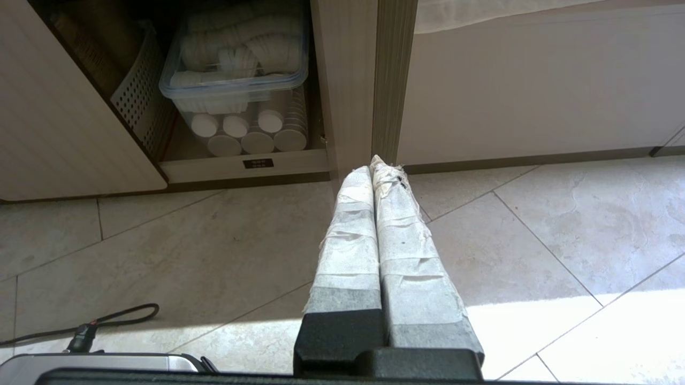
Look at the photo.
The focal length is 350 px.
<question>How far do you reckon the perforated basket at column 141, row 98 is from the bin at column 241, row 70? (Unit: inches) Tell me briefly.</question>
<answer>approx 10.5 in</answer>
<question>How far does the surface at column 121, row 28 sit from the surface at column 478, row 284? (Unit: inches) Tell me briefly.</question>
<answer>Just about 39.0 in.</answer>
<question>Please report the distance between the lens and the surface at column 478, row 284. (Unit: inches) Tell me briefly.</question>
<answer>The camera is 29.3 in from the surface at column 478, row 284.</answer>
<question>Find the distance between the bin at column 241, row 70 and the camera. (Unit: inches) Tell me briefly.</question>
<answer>Roughly 29.4 in from the viewpoint.</answer>
